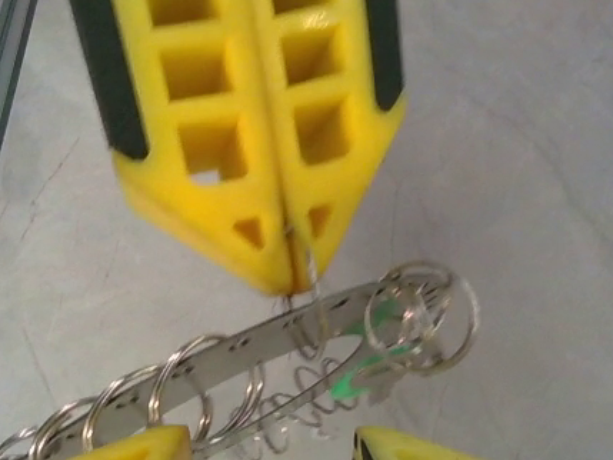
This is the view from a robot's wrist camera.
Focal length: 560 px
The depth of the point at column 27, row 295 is 10 inches.
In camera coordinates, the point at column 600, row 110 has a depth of 17 inches.
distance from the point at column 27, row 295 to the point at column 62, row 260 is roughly 1 inch
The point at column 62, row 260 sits 11 inches from the camera.
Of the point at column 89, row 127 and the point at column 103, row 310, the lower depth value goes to the point at column 103, row 310.
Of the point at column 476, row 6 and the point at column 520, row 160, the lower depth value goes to the point at column 520, row 160.
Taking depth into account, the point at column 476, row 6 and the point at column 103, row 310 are 16 inches apart.
